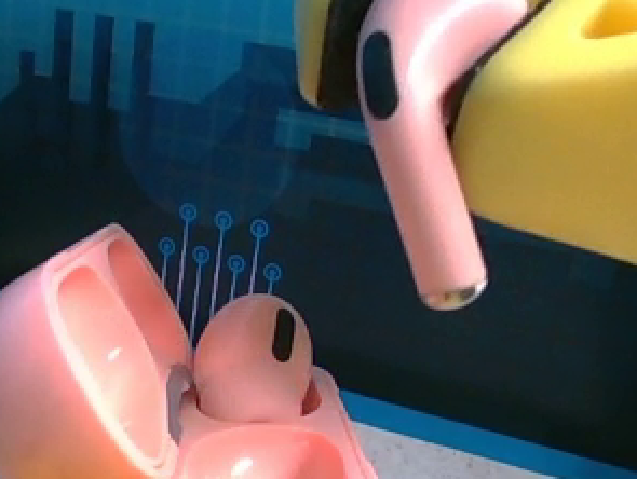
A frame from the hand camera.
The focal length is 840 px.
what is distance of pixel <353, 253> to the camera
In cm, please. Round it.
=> 76 centimeters
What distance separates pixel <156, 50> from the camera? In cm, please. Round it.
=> 76 centimeters
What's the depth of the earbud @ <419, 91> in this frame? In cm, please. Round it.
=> 7 centimeters
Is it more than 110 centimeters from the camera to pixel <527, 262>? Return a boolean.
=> false
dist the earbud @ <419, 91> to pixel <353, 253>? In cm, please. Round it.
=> 69 centimeters
